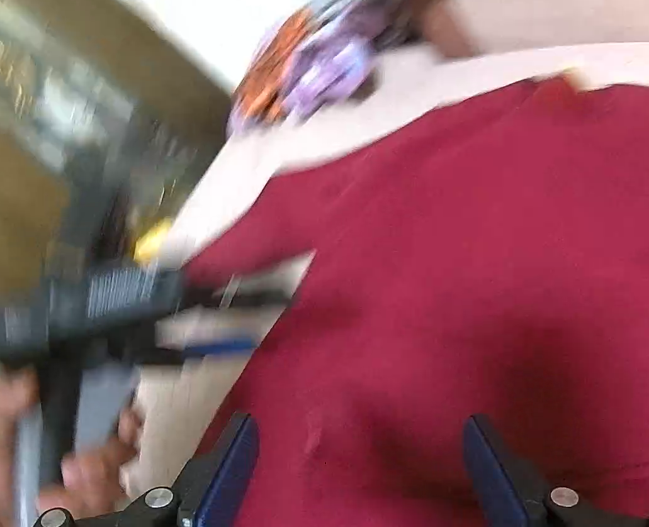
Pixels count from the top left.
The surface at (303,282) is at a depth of 33.1 cm.
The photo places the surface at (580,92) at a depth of 24.7 cm.
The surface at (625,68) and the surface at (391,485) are 41.5 cm apart.
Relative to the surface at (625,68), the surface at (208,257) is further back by 24.3 cm.
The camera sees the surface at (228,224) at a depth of 56.5 cm.
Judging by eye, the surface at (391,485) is 17.3 cm from the camera.
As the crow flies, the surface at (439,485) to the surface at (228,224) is 48.2 cm.
